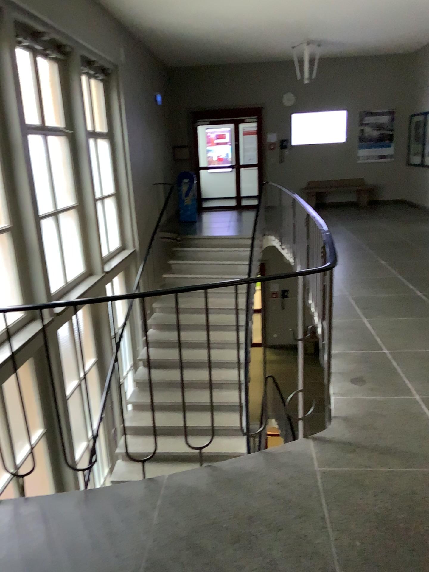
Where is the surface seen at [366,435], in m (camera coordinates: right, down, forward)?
(0.81, 0.82, 2.49)

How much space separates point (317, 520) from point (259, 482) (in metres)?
0.32

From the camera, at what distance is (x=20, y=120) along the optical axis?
162 inches

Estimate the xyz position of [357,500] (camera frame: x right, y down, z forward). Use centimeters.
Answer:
(62, 95, 204)

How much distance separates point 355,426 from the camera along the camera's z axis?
8.47 ft

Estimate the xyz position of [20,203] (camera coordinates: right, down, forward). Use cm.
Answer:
(-174, -69, 426)

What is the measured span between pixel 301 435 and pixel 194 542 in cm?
87

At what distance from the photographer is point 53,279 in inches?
186

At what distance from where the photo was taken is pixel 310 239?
426 cm

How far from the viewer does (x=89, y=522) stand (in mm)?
1982

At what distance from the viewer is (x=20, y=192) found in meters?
4.25

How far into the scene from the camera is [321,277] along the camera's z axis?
3453 millimetres

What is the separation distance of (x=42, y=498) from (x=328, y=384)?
1800mm

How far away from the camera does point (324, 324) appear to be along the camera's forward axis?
3424 mm

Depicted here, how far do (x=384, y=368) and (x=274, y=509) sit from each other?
5.17 feet

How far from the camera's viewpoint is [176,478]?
87.8 inches
